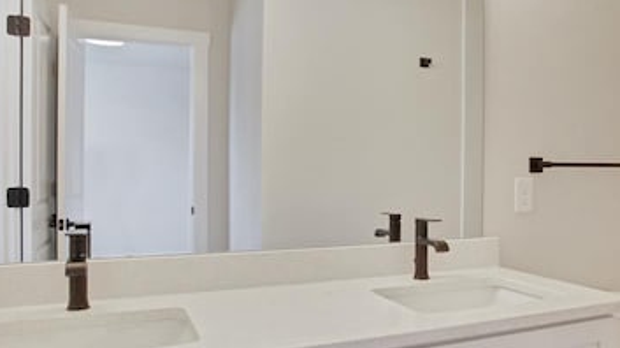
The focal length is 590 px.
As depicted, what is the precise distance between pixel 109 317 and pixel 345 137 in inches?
31.0

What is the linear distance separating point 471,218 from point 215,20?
1.00 m

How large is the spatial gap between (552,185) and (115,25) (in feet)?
4.86

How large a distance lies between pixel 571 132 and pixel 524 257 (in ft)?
1.59

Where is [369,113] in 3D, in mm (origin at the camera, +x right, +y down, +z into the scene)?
(184, -184, 1764)

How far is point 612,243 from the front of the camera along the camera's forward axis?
82.7 inches

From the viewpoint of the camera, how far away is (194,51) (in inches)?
63.4

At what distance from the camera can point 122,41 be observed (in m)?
1.55

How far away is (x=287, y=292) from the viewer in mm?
1533

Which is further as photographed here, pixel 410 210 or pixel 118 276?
pixel 410 210

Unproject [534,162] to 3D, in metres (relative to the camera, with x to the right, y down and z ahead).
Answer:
(0.78, -0.04, 1.95)

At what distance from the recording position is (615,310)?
1360 millimetres

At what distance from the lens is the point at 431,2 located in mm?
1831

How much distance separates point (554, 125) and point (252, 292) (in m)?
1.20

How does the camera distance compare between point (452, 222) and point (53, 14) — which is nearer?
point (53, 14)

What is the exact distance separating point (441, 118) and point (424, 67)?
17cm

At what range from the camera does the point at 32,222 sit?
1.50 m

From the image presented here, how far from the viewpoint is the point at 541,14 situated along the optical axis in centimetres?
197

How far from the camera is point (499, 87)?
190 cm

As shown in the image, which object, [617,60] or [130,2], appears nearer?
[130,2]

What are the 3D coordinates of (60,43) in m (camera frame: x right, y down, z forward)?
(-0.61, -0.33, 1.53)
